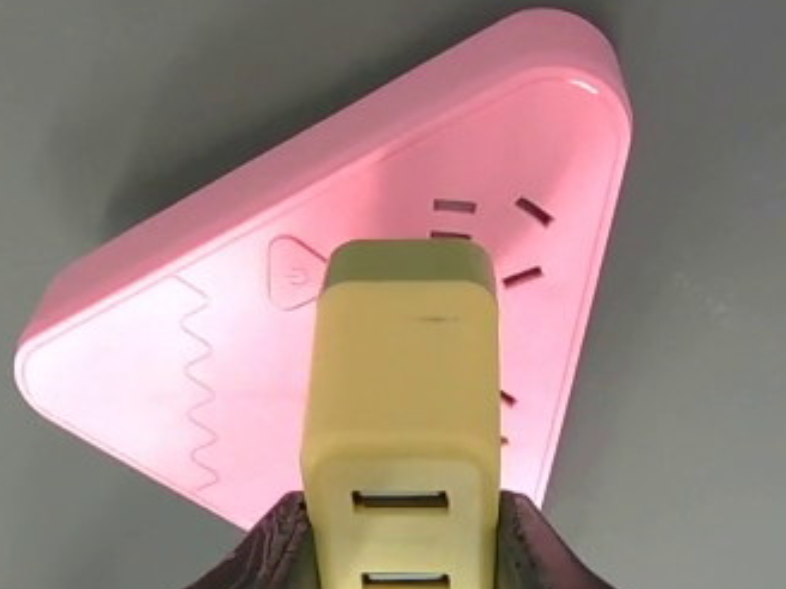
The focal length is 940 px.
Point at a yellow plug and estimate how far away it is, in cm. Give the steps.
Position in the image: (401, 424)
Endpoints: (305, 429), (499, 429)
Apparent size = 499 − 305 = 194 px
Physical size ≈ 2.6 cm
Depth = focal length × physical size / apparent size = 940 × 2.6 / 194 = 12.6 cm
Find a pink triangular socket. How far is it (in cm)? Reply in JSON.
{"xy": [166, 343], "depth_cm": 18.3}
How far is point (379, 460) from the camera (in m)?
0.122
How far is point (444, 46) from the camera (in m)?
0.183
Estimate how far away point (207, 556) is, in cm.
29.9
